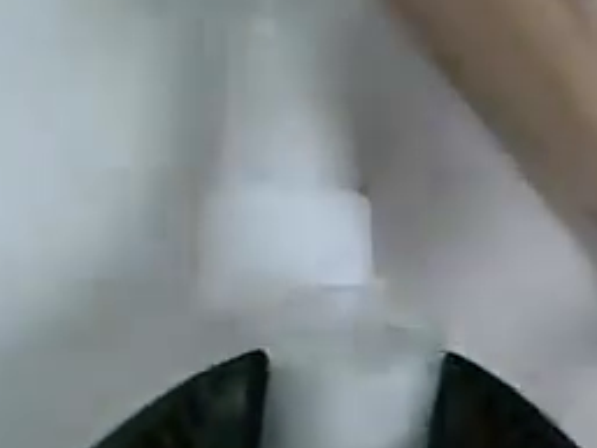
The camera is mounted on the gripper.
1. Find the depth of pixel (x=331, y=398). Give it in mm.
130
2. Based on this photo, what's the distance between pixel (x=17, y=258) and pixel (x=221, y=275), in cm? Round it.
3
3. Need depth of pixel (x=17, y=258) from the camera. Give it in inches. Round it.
6
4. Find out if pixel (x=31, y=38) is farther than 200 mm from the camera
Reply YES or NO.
NO.
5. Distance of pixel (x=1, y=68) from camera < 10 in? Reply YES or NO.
YES.
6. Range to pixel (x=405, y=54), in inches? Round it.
6
